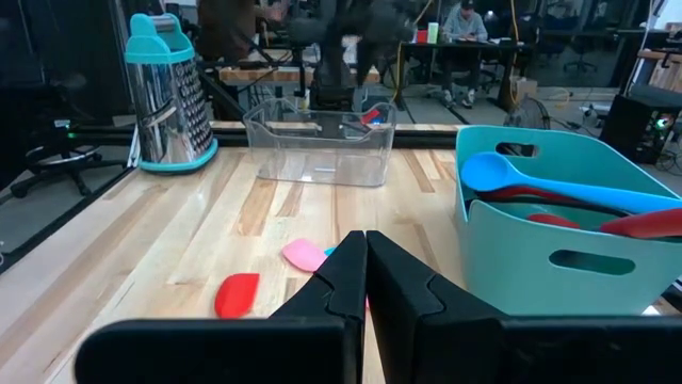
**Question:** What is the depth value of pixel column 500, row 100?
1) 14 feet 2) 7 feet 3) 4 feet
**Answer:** 1) 14 feet

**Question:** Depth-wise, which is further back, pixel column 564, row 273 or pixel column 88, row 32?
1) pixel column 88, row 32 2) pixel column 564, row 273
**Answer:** 1) pixel column 88, row 32

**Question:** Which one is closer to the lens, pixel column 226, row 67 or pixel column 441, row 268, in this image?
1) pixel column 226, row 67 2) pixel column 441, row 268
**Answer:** 2) pixel column 441, row 268

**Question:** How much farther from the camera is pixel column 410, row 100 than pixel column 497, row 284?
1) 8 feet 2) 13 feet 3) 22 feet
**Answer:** 2) 13 feet

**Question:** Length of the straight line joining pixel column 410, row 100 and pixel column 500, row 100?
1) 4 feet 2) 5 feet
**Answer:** 1) 4 feet

